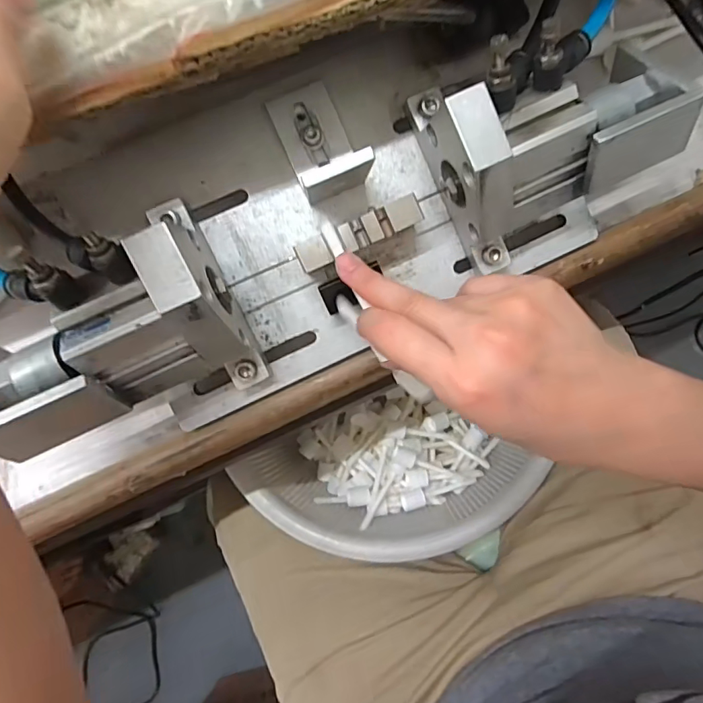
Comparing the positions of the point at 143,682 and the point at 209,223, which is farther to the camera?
the point at 143,682

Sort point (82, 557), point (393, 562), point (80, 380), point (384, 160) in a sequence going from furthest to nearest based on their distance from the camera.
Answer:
point (82, 557), point (393, 562), point (384, 160), point (80, 380)

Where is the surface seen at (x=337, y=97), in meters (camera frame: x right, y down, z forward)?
(-0.007, -0.147, 0.268)

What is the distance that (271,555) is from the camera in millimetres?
463

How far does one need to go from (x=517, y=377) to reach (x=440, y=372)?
0.100ft

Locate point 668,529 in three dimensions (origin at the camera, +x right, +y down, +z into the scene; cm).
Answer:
(25.0, 13.7, 37.5)

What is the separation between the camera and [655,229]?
29.5cm

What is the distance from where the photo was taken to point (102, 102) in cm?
19.2

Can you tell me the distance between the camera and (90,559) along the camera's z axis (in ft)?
3.149

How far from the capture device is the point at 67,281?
22.5 cm

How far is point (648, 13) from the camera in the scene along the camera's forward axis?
12.61 inches

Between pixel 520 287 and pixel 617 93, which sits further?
pixel 617 93

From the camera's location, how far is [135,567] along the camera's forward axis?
3.183ft

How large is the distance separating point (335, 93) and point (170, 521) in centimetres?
92.0

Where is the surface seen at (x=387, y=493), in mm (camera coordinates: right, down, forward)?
(40, 143, 511)

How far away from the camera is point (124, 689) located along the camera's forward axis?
0.972 metres

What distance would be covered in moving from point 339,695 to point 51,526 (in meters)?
0.251

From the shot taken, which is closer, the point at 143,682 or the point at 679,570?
the point at 679,570

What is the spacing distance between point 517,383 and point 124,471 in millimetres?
237

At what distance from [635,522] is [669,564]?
37 millimetres

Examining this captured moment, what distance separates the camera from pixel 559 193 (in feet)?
0.810

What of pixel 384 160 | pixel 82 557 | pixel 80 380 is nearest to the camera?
pixel 80 380

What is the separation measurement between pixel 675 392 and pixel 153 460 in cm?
28.3
